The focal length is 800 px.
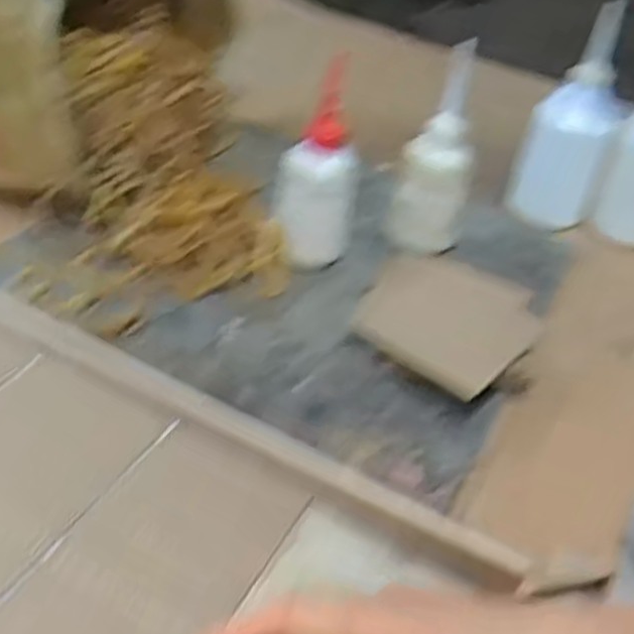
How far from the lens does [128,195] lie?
64.8 centimetres

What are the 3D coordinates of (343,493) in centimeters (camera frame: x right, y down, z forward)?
(1.5, 10.0, 46.9)

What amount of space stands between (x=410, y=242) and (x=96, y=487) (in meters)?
0.36

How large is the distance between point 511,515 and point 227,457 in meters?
0.20

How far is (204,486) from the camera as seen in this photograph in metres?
0.47

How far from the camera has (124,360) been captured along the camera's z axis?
51.9 centimetres

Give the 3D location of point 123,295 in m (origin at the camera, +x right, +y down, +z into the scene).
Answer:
(-0.146, -0.016, 0.599)

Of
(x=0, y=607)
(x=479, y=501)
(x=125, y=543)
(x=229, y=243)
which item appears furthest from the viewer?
(x=229, y=243)

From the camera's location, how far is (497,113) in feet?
3.35

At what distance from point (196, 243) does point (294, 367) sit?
13.0 centimetres

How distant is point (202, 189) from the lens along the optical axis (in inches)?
26.72

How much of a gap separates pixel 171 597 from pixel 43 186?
363 millimetres

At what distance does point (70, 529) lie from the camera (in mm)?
441

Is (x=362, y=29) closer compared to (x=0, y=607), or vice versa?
(x=0, y=607)

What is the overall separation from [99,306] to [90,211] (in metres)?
0.10

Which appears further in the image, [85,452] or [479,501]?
[479,501]

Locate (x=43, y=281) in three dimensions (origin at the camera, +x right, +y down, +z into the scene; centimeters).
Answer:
(-20.6, -2.7, 59.4)

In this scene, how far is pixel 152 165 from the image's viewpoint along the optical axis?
667mm

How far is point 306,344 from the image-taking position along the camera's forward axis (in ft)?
1.92

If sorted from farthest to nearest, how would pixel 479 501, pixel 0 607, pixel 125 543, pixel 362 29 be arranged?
pixel 362 29 > pixel 479 501 > pixel 125 543 > pixel 0 607

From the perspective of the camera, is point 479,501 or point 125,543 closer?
point 125,543

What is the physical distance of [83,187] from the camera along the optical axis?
639mm

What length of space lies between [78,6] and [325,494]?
1.801 ft
